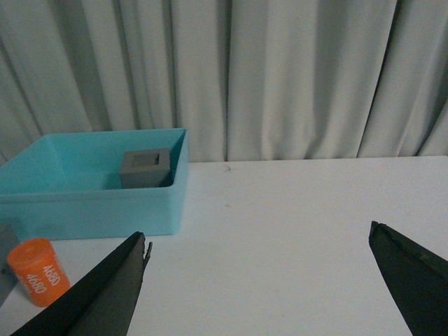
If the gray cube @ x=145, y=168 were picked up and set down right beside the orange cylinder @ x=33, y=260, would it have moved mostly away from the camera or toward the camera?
toward the camera
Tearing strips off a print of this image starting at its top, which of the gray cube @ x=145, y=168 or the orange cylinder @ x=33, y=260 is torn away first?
the gray cube
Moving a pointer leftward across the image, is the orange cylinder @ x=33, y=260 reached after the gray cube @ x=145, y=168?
yes
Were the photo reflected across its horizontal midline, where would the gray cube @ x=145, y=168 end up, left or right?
left
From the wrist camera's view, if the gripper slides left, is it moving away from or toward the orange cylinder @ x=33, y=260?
toward
